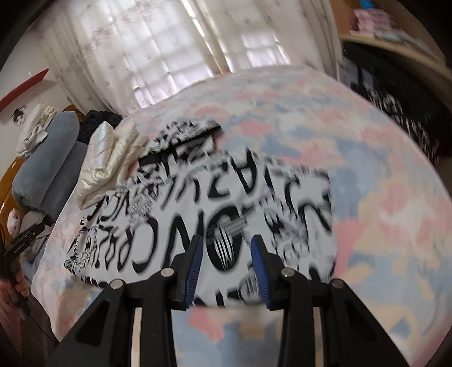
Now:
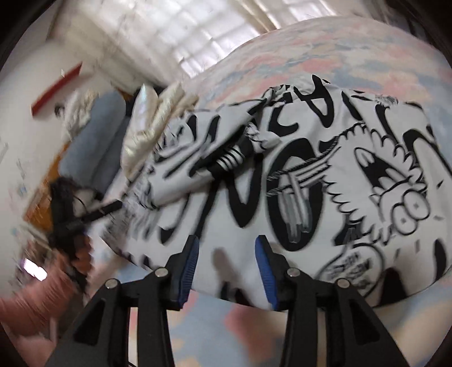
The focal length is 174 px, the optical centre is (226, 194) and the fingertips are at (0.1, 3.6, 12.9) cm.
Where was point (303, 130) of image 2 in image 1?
[232, 196]
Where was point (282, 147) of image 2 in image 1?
[218, 209]
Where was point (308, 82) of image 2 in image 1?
[241, 154]
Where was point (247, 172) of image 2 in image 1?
[194, 223]
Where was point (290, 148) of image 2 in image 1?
[223, 210]
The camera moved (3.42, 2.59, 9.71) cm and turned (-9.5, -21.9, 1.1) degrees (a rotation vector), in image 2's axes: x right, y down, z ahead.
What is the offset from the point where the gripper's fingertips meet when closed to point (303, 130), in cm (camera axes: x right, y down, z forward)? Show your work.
Match in image 1: (232, 196)
Lens distortion: too large to triangulate
Depth by eye ≈ 16.4 cm
Right of the camera ≈ 8.2 cm
Down from the camera ≈ -6.8 cm
From the fingertips = (right, down, depth) - fingertips = (8.2, -6.8, 16.4) - (0.1, 3.6, 12.9) = (8.1, -10.4, 3.5) cm
Between the fingers? no
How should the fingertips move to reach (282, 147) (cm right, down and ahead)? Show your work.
Match in image 1: (218, 209)
Lens distortion: too large to triangulate
Depth by eye ≈ 16.7 cm
Right of the camera ≈ 5.8 cm
Down from the camera ≈ -4.8 cm
From the fingertips = (right, down, depth) - fingertips = (5.8, -4.8, 16.7) - (0.1, 3.6, 12.9) = (5.7, -8.4, 3.8) cm
Between the fingers? no
